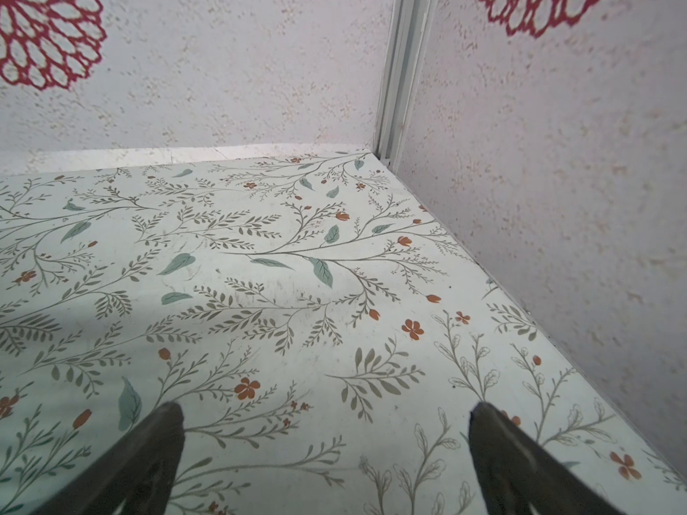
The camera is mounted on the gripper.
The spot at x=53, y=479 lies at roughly 14.5 cm from the camera.
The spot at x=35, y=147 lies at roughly 36.3 cm from the camera.
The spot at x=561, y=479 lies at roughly 6.7 cm from the camera.
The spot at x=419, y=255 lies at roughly 30.5 cm from the camera.
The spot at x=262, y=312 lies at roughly 23.3 cm from the camera.
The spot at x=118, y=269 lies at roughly 24.8 cm from the camera.
